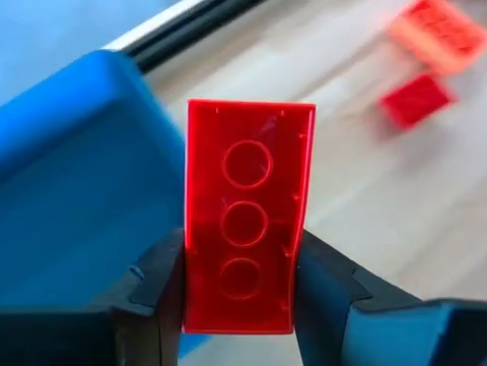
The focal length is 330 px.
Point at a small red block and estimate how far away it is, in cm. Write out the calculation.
Location: (249, 137)
Edges: (243, 333), (251, 102)
Apparent span = sqrt((251 - 243)**2 + (333 - 102)**2) = 231 px
True span ~ 6.3 cm
Depth = focal length * true span / apparent span = 330 * 6.3 / 231 = 9.0 cm
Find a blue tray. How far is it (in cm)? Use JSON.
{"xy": [23, 211], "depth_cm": 25.8}
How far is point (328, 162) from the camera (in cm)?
26.3
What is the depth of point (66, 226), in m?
0.26
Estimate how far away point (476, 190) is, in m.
0.26
